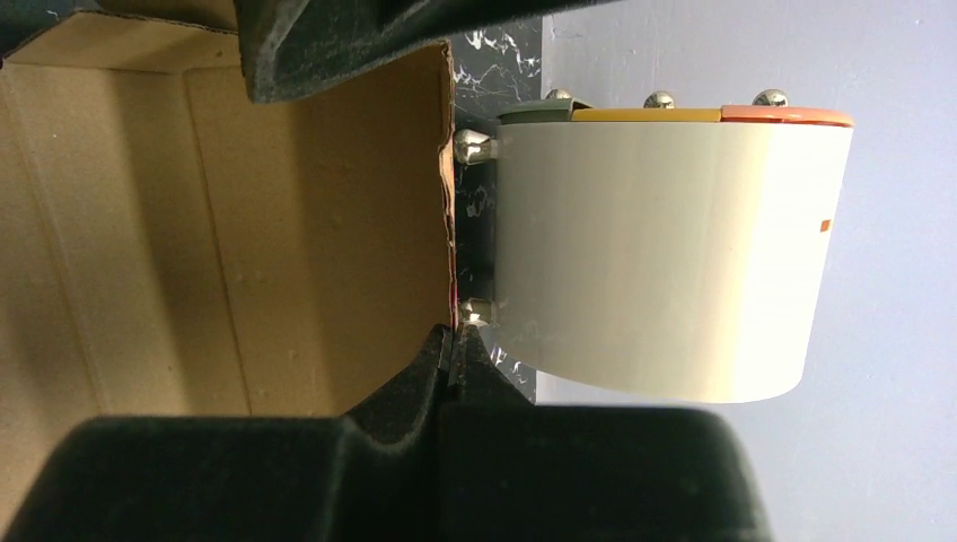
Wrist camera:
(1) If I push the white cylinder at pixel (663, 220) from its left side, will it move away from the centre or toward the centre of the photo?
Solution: away from the centre
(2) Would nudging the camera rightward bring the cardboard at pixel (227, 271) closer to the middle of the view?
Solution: no
